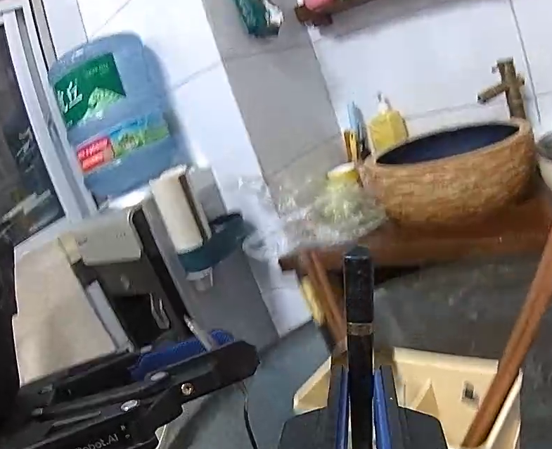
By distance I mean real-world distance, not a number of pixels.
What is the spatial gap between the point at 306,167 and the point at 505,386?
3.244 ft

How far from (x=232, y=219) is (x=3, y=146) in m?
0.75

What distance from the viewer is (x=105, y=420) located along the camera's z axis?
0.13 metres

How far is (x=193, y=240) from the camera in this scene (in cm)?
95.2

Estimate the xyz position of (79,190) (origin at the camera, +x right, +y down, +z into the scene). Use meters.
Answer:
(-0.594, -0.111, 1.203)

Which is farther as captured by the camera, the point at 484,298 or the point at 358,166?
the point at 358,166

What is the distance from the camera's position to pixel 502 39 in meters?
0.93

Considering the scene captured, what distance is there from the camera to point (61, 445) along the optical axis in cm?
12.5

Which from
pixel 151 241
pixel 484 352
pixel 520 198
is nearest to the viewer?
pixel 484 352

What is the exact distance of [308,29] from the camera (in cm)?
123.4

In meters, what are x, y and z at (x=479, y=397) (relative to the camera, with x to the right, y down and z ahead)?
(0.132, 0.114, 0.246)

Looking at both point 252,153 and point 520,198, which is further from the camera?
point 252,153

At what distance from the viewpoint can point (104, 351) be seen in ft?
3.79

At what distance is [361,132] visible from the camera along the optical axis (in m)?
1.23

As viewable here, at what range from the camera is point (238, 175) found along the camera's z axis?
1.08m

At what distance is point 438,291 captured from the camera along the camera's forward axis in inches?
24.96

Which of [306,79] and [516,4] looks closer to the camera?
[516,4]

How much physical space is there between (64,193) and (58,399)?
112.3 cm

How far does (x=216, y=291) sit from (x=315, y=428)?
3.333 feet

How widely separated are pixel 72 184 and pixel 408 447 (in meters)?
1.29

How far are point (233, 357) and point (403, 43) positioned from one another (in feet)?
3.68

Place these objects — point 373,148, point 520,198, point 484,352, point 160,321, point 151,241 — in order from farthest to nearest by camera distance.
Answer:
point 373,148 > point 160,321 > point 151,241 > point 520,198 > point 484,352

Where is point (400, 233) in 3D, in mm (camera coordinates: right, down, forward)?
(263, 17, 893)
